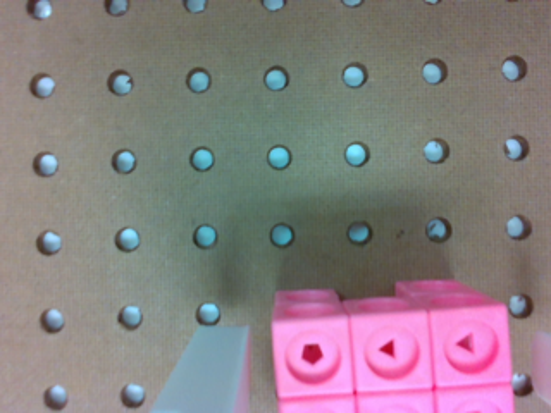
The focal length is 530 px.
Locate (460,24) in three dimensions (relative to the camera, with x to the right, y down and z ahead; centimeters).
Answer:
(5.8, -5.7, 16.8)

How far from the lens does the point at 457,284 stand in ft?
0.529

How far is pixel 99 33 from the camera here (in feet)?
0.554

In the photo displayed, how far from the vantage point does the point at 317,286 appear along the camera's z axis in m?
0.170

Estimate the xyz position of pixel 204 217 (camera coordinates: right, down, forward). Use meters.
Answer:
(-0.023, 0.004, 0.170)

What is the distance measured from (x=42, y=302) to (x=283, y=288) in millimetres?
77

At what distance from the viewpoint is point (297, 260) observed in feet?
0.557

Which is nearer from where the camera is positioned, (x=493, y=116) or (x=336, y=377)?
(x=336, y=377)

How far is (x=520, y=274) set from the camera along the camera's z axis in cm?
17.0

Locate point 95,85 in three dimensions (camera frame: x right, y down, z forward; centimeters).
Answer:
(-5.8, -3.8, 16.9)

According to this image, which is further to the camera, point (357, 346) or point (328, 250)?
point (328, 250)

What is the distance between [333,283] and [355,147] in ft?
0.147

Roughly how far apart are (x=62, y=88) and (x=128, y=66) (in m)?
0.022

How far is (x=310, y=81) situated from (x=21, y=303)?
0.383 ft

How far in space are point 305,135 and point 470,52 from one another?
58mm

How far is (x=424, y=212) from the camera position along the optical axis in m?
0.169

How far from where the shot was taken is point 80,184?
17.0 centimetres

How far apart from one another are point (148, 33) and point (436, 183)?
10.3 cm

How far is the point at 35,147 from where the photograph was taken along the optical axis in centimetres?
17.0

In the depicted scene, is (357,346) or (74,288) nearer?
(357,346)

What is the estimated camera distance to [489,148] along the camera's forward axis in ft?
0.554
